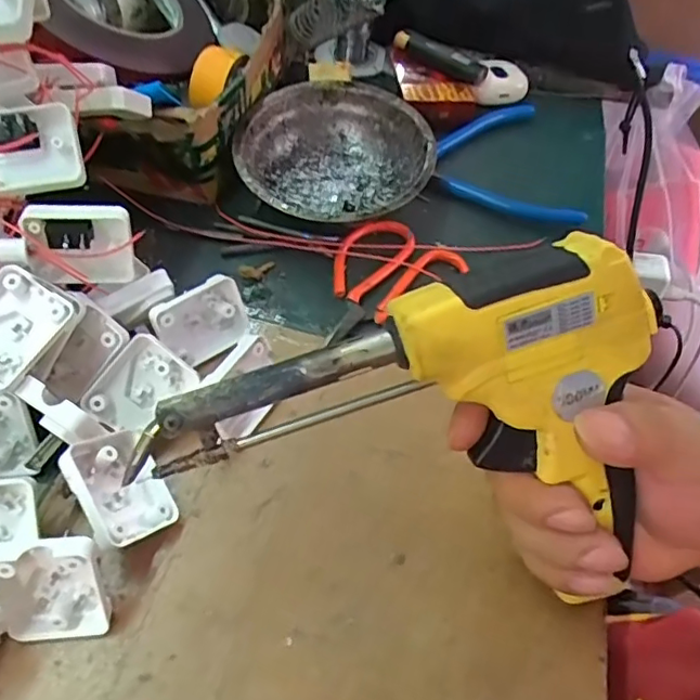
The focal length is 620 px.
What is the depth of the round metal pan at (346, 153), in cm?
41.3
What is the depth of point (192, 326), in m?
0.328
